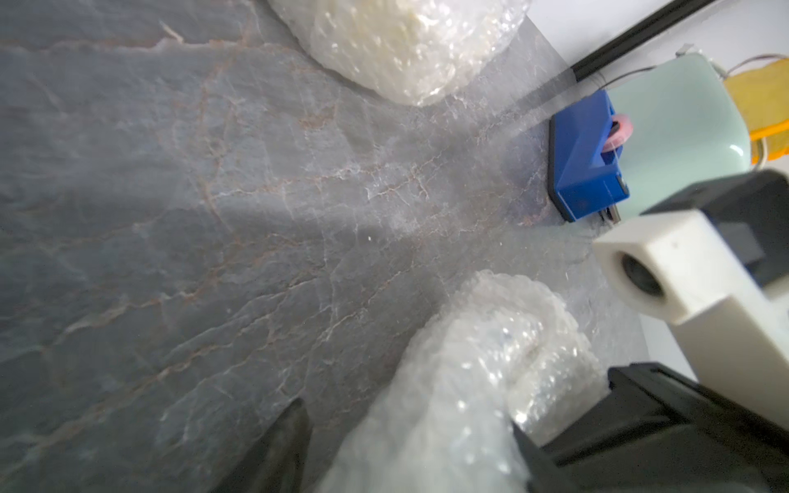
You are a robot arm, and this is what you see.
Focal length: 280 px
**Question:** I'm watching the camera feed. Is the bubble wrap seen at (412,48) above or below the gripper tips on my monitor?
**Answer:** above

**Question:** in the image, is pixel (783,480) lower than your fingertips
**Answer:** yes

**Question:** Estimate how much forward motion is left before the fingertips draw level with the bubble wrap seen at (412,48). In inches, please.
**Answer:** 2.1 in

